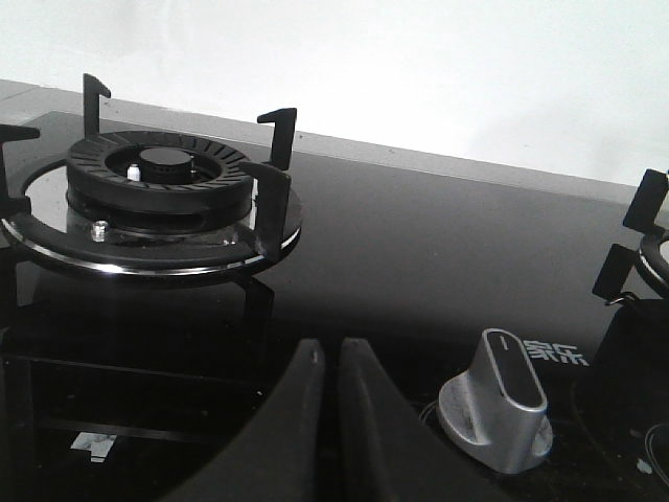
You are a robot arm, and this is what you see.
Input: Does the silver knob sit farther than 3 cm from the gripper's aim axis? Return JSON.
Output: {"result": true}
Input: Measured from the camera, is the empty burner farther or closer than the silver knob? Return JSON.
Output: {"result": "farther"}
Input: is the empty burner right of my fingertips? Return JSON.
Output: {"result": false}
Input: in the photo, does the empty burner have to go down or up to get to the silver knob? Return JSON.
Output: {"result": "down"}
